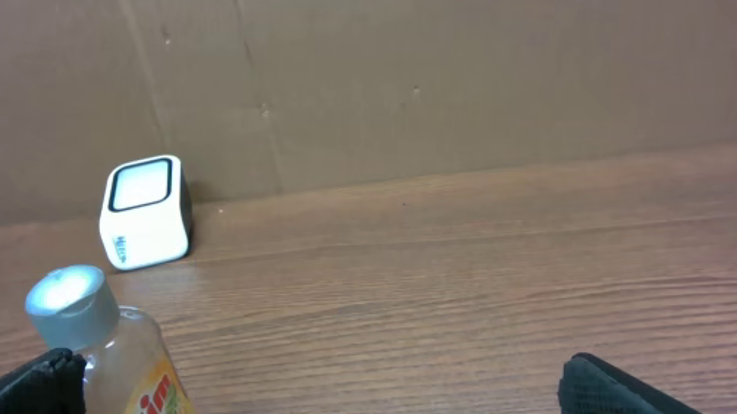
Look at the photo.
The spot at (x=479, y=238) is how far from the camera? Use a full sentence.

Measured from the camera, the spot at (x=479, y=238) is 18.8 inches away.

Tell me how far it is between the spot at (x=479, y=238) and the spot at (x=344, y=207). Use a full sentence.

The actual distance between the spot at (x=479, y=238) and the spot at (x=344, y=207) is close to 6.9 inches.

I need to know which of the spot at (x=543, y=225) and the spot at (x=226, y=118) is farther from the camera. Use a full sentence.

Measured from the camera, the farther of the spot at (x=543, y=225) and the spot at (x=226, y=118) is the spot at (x=226, y=118).

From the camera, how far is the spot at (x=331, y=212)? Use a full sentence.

The spot at (x=331, y=212) sits 22.8 inches from the camera.

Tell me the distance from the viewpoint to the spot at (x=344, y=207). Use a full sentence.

Measured from the camera, the spot at (x=344, y=207) is 22.9 inches away.

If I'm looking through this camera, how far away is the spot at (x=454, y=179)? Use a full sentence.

The depth at the spot at (x=454, y=179) is 24.0 inches.

